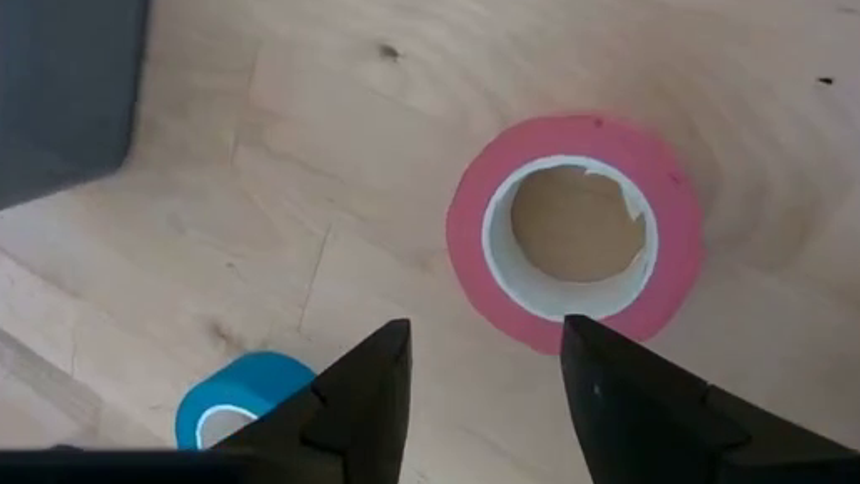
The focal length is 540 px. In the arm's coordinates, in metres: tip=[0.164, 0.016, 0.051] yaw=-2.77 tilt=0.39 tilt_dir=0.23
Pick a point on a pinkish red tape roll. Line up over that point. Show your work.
Pinkish red tape roll: at (575, 229)
Spot straight below the gripper: (534, 265)
Error right in the picture ≈ 0.010 m
Error up in the picture ≈ 0.008 m
Picture right, in the arm's axes = (cos(yaw), sin(yaw)) = (cos(-2.77), sin(-2.77)) = (-0.932, -0.363)
Picture up, in the arm's axes = (-sin(yaw), cos(yaw)) = (0.363, -0.932)
Move = error right × picture right + error up × picture up = 0.010 × (-0.932, -0.363) + 0.008 × (0.363, -0.932) = (-0.006, -0.011) m
New position = tip + move = (0.164, 0.016) + (-0.006, -0.011) = (0.158, 0.005) m
Distance to move = √((-0.006)² + (-0.011)²) = 0.013 m
Lined up before the move (within 0.02 m)? 0.013 < 0.02, so yes
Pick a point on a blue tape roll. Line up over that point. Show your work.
Blue tape roll: at (237, 399)
Spot straight below the gripper: (534, 265)
Error right in the picture ≈ -0.099 m
Error up in the picture ≈ -0.059 m
Picture right, in the arm's axes = (cos(yaw), sin(yaw)) = (cos(-2.77), sin(-2.77)) = (-0.932, -0.363)
Picture up, in the arm's axes = (-sin(yaw), cos(yaw)) = (0.363, -0.932)
Move = error right × picture right + error up × picture up = -0.099 × (-0.932, -0.363) + (-0.059) × (0.363, -0.932) = (0.071, 0.091) m
New position = tip + move = (0.164, 0.016) + (0.071, 0.091) = (0.235, 0.107) m
Distance to move = √(0.071² + 0.091²) = 0.115 m
Lined up before the move (within 0.02 m)? 0.115 ≥ 0.02, so no
